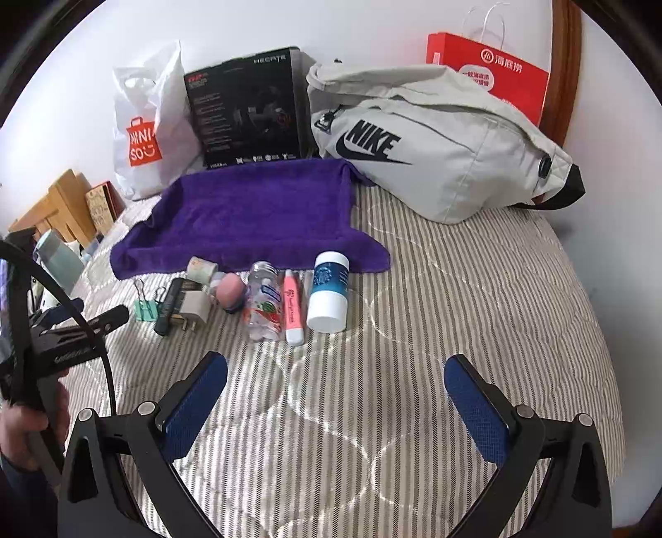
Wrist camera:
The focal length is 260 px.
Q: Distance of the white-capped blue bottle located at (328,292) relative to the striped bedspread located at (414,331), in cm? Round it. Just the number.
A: 9
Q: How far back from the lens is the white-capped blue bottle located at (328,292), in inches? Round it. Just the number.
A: 9
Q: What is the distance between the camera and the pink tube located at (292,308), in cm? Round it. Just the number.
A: 25
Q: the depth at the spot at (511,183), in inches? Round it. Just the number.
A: 10
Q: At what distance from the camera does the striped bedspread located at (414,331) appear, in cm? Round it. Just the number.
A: 24
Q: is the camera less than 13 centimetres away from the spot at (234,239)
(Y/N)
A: N.
